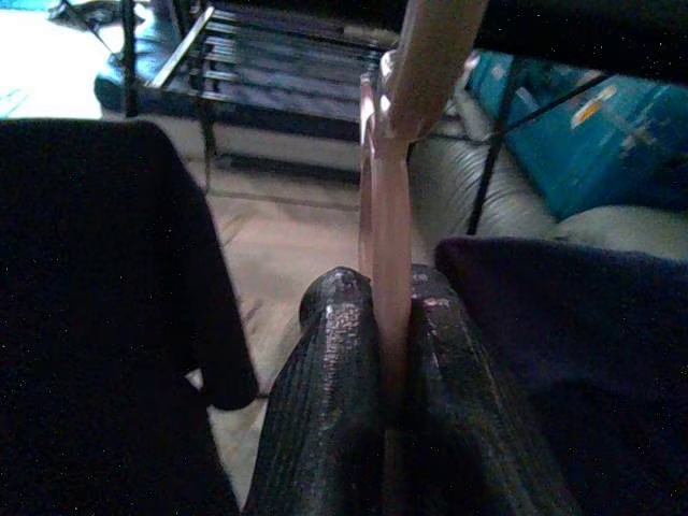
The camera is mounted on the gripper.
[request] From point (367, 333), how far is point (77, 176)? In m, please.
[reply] 0.222 metres.
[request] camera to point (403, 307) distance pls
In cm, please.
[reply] 7.3 centimetres.
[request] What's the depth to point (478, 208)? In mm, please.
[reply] 719 millimetres.
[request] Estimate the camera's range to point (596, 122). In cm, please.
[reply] 63.1 centimetres.
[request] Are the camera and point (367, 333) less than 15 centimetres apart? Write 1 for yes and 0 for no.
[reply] 1
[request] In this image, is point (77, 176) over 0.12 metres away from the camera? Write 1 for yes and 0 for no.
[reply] 1
